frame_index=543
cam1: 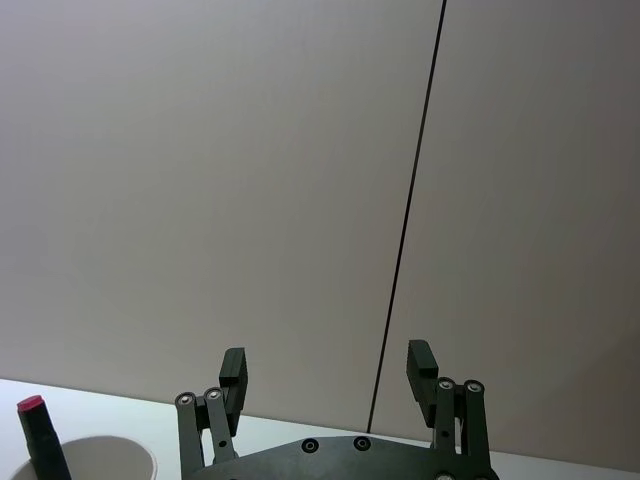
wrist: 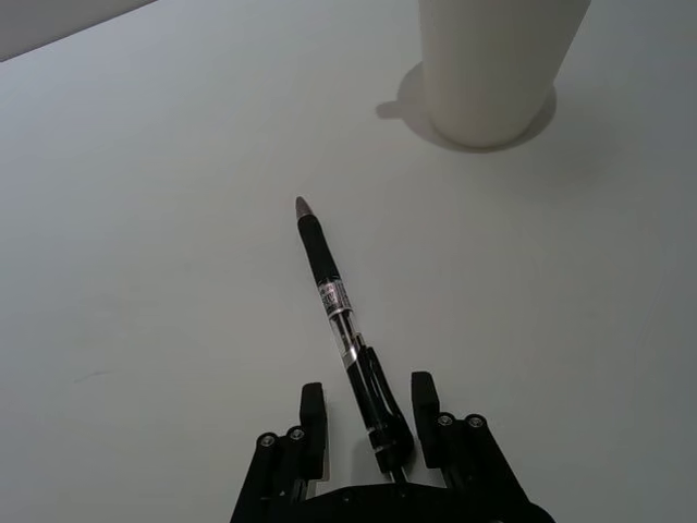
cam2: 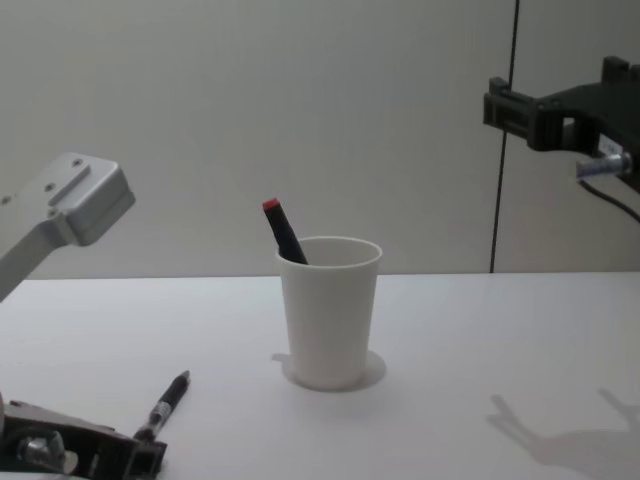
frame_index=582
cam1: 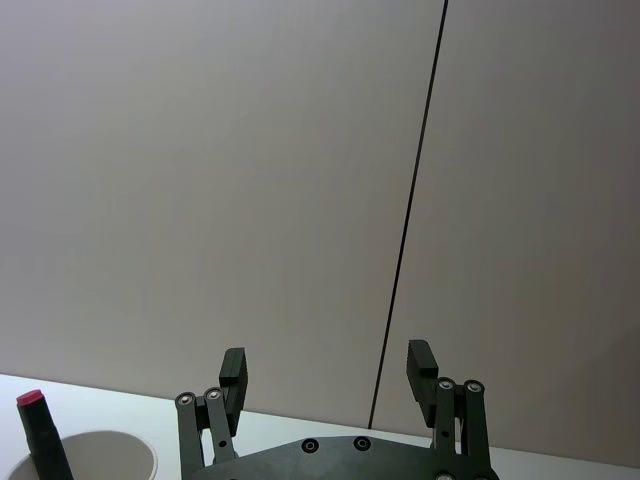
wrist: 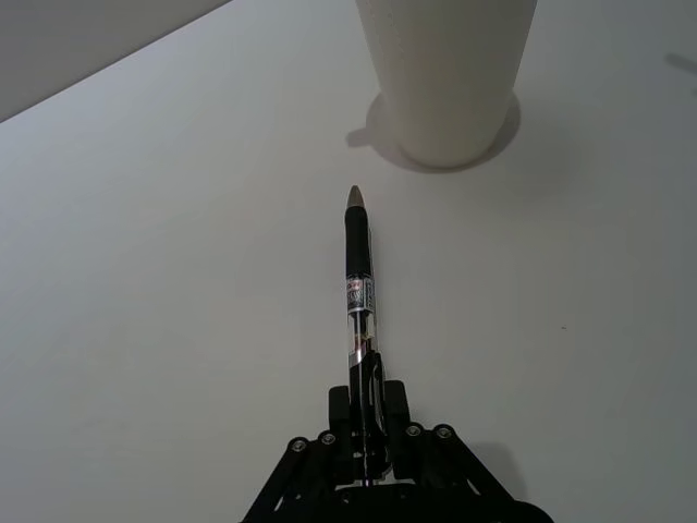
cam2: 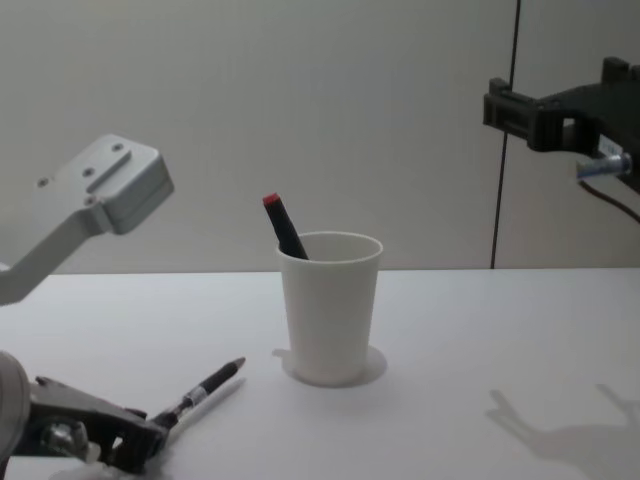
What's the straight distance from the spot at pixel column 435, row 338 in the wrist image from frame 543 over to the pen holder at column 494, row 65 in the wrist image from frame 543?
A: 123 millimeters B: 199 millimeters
A
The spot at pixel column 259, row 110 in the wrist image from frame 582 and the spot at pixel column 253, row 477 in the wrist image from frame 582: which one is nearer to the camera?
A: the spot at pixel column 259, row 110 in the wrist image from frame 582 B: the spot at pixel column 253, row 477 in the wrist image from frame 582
B
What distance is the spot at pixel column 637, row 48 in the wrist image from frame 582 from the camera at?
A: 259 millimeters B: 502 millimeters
A
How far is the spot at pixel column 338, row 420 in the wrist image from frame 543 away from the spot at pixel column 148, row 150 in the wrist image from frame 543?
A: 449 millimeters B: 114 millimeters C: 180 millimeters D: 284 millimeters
C
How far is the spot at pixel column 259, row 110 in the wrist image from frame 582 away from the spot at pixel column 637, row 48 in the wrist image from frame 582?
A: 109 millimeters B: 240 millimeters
B
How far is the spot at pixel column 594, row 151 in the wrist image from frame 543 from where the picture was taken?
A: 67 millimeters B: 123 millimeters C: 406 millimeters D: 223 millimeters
D
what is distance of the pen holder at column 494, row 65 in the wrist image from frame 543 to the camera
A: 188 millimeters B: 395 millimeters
A
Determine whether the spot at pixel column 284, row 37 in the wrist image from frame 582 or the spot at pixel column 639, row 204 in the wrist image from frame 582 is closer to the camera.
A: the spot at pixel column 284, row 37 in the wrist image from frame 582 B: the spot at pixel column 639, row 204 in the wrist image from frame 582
B
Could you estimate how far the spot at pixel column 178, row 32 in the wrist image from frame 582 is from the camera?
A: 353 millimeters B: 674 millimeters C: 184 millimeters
A
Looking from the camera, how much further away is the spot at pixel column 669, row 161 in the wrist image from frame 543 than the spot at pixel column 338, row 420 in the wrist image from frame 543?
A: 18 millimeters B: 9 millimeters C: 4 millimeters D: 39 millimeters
D
